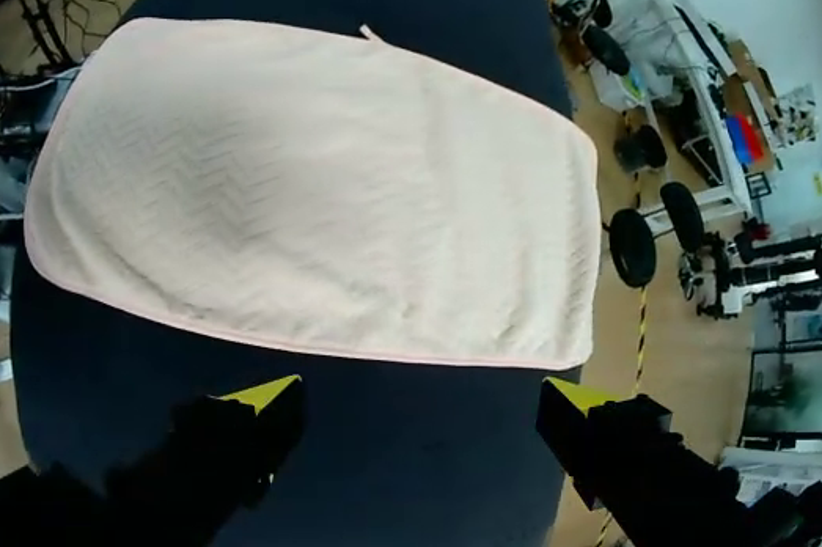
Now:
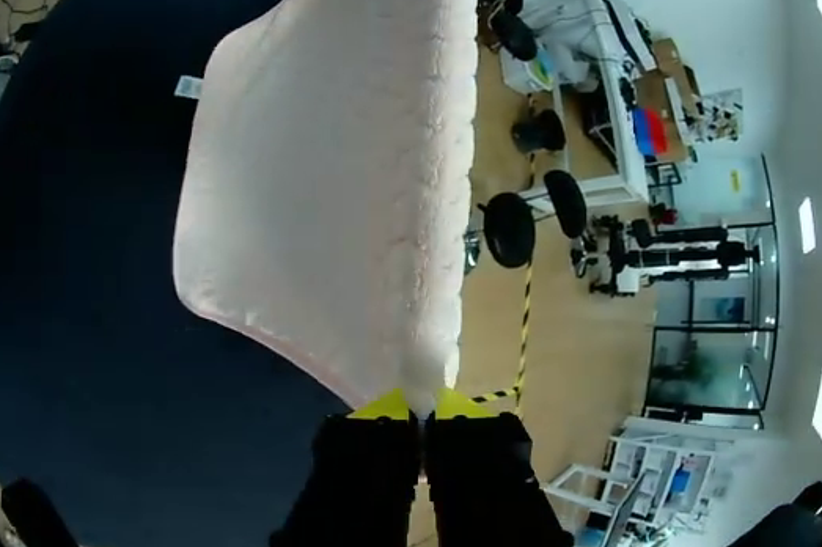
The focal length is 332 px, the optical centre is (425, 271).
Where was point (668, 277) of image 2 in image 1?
[770, 293]
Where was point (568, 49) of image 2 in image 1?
[650, 63]
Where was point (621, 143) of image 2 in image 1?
[722, 152]
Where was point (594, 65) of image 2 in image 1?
[679, 76]
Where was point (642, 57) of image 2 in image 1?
[722, 62]
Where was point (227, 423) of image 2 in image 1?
[387, 456]
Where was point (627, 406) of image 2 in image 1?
[726, 436]
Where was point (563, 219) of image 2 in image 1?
[681, 233]
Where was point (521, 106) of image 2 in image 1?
[618, 124]
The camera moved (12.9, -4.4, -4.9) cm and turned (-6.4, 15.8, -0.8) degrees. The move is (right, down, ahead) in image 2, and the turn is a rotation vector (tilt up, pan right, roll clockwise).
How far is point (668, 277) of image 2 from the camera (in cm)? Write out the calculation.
In image 1: (770, 293)
Lens distortion: too large to triangulate
Depth ≈ 208.1 cm
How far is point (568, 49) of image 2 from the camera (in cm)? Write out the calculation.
In image 1: (650, 63)
Lens distortion: too large to triangulate
Depth ≈ 193.3 cm
